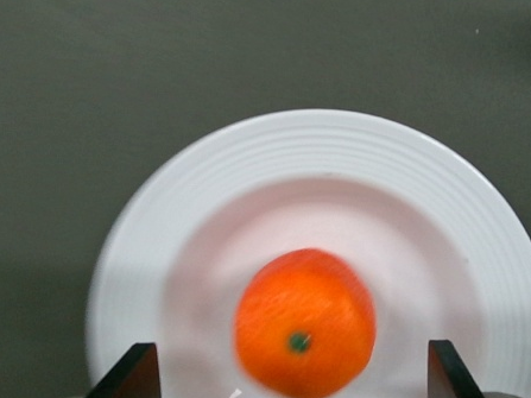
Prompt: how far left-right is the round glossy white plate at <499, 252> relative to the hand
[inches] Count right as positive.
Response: 3.7

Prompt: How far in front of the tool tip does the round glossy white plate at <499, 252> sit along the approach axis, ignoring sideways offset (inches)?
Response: 2.3

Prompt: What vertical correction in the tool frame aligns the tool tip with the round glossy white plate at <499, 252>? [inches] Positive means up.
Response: 1.2

